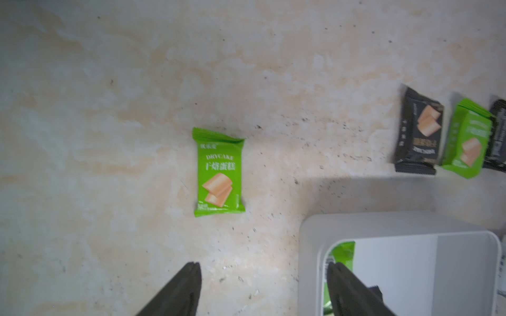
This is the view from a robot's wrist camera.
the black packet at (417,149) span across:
45 millimetres
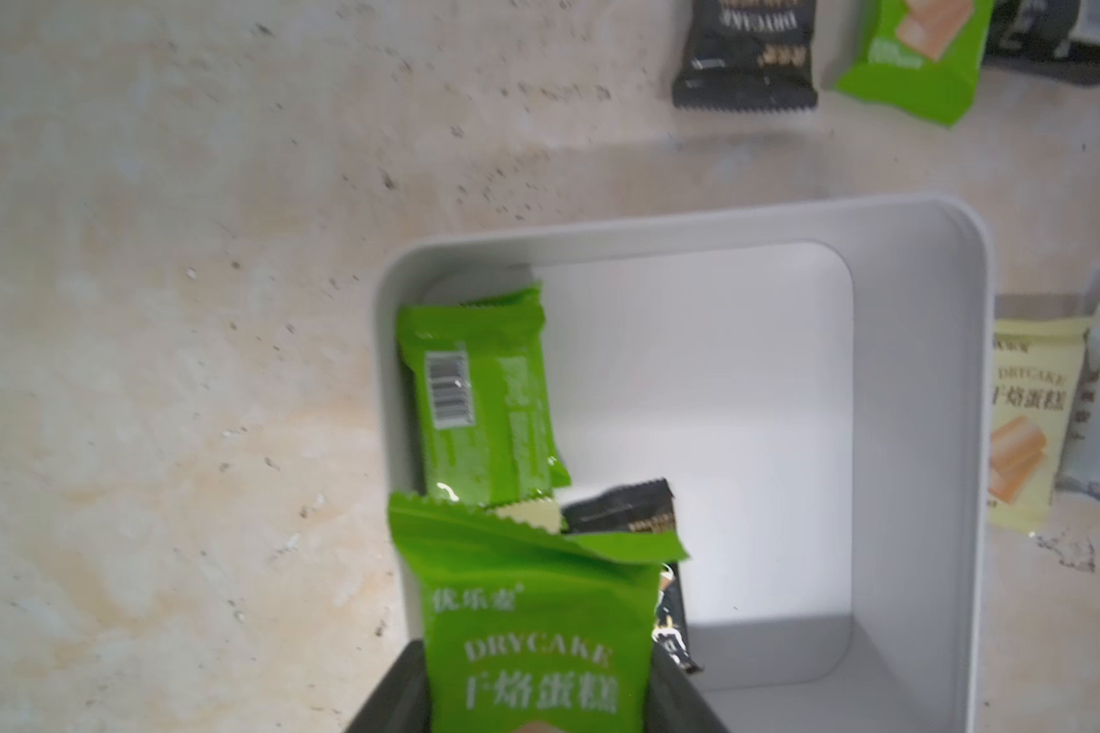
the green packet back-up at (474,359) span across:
46 millimetres
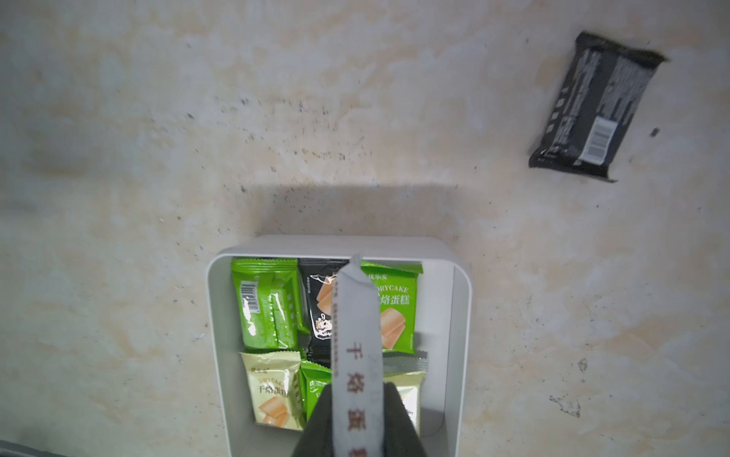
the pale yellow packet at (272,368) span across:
42 millimetres
